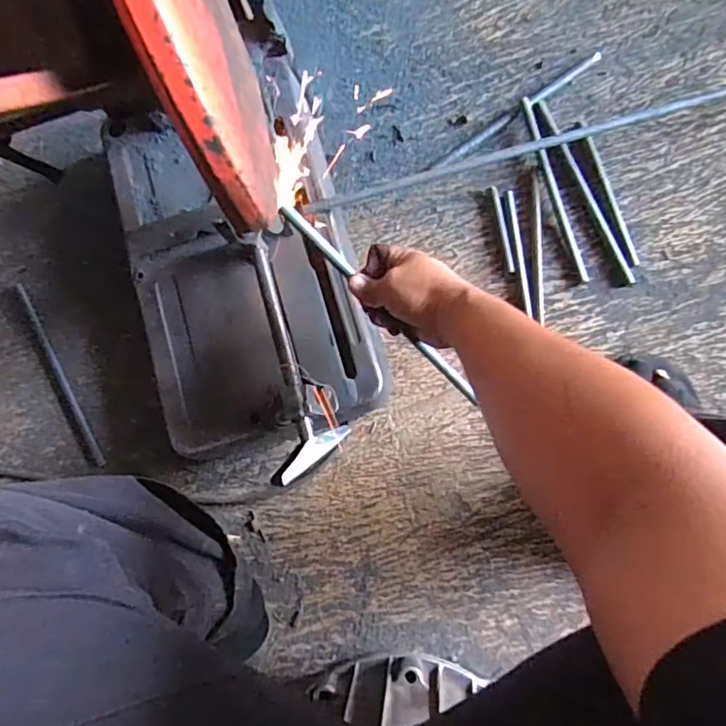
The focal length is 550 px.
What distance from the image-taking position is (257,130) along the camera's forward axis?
33.5 centimetres

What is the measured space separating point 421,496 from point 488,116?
48.2cm

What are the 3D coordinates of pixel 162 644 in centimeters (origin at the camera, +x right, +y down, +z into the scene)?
(-12.2, 17.1, 33.5)

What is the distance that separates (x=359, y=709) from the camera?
55.0 cm

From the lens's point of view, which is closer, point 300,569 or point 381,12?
point 300,569

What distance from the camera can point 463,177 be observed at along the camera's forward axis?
69.7cm

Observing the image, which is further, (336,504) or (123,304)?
(123,304)

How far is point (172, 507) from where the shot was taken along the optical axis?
0.540 m

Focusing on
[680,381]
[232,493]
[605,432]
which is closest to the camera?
[605,432]

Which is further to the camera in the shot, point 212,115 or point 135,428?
point 135,428

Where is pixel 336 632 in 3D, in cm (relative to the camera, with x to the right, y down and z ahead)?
(-3.0, 31.3, 64.0)

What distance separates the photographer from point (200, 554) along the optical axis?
0.531 m

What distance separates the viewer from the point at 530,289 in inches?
26.00

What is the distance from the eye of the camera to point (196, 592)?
0.503m

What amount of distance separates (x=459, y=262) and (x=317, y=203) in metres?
0.189

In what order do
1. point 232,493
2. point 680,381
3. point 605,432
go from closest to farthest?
point 605,432 → point 680,381 → point 232,493

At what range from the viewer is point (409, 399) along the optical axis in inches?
26.33

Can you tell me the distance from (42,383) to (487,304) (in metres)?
0.607

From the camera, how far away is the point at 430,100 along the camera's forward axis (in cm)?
71.4

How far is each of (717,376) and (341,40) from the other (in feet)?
2.087

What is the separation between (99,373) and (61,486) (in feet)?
0.926

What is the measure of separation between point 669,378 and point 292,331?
0.424 meters

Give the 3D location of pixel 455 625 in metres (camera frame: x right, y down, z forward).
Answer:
(0.106, 0.300, 0.630)
